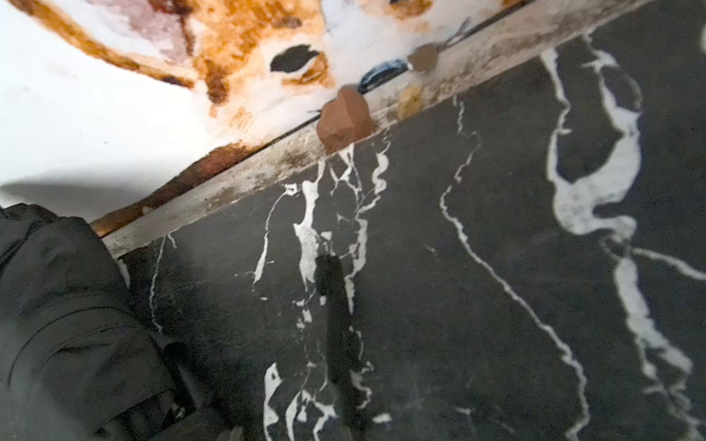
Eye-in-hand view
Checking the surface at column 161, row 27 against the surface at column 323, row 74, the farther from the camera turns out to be the surface at column 323, row 74.
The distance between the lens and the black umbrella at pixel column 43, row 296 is 12.6 cm.
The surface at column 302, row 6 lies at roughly 12.4 cm from the camera.
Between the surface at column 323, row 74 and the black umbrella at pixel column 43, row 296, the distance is 14.3 cm.
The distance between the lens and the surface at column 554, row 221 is 11.5 cm.
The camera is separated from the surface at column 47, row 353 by 11.6 cm.
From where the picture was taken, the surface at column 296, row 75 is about 14.8 cm away.
